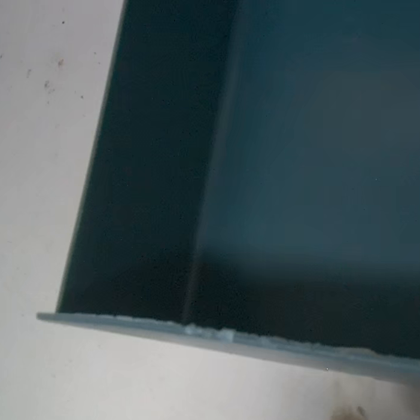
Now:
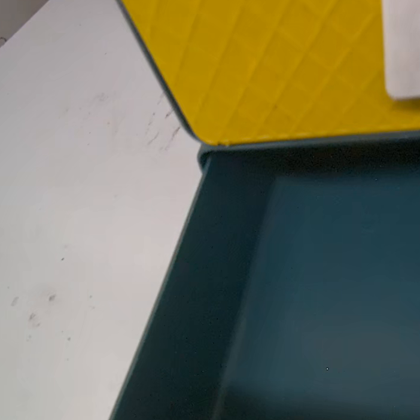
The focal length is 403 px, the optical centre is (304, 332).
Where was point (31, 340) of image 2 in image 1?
[50, 106]
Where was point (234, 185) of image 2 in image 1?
out of view
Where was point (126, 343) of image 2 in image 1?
hidden
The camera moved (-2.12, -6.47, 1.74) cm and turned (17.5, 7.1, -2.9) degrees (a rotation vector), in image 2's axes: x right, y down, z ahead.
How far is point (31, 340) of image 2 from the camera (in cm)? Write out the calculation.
Match in image 1: (50, 106)
Lens distortion: small, but non-square pixels can throw off triangulation
Estimated depth ≈ 23.4 cm
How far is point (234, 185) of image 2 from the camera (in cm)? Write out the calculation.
Match in image 1: out of view, so can't triangulate
Estimated depth ≈ 17.2 cm
